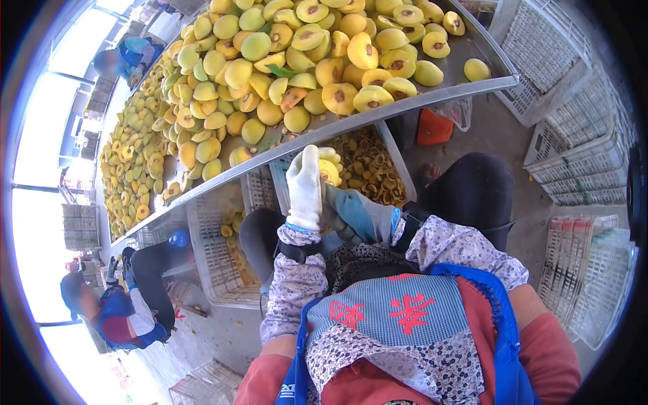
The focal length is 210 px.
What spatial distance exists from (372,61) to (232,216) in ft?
2.602

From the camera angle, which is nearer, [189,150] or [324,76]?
[324,76]

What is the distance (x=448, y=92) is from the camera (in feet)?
0.924

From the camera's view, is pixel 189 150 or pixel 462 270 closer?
pixel 462 270

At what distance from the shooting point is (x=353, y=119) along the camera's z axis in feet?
1.079

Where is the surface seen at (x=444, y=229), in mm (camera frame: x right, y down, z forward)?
(169, 51, 262)

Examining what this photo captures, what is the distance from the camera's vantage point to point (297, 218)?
326 mm

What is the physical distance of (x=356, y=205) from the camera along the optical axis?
31.0 centimetres

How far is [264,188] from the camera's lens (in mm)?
732

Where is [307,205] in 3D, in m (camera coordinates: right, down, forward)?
(-0.030, 0.018, 0.326)

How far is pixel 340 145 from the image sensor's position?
0.692 metres

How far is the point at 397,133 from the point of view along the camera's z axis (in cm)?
61.3

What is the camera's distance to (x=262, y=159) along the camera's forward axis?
372mm

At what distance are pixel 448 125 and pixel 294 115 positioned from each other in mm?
441

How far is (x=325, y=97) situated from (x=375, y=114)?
104mm

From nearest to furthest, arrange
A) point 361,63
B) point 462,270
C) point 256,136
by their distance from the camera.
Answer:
point 462,270 → point 361,63 → point 256,136

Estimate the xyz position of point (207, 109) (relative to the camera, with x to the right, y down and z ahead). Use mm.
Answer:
(-287, -203, 406)

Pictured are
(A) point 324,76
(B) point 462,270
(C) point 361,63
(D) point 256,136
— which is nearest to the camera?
(B) point 462,270

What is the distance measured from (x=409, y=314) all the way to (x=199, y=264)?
773mm

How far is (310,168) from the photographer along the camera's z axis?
32.1cm

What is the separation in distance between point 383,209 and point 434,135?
1.336 feet

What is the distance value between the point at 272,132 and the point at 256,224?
0.674 ft
